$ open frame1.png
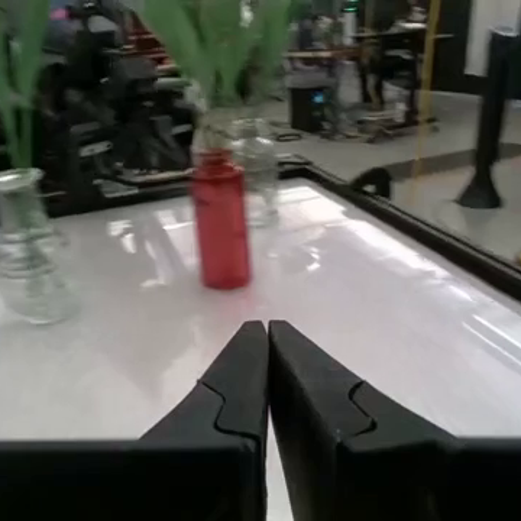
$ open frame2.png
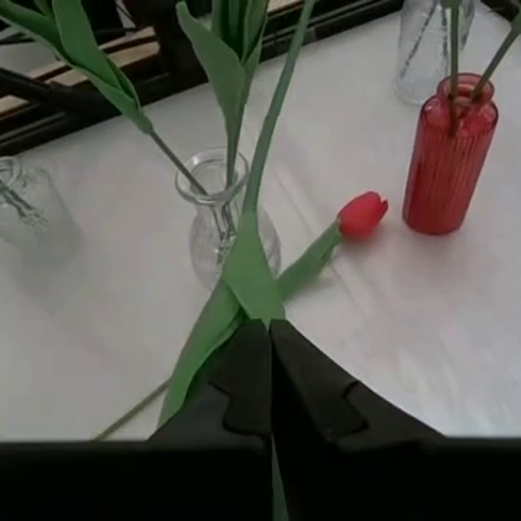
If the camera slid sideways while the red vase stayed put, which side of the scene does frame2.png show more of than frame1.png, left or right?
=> Left.
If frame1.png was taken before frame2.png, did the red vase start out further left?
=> Yes.
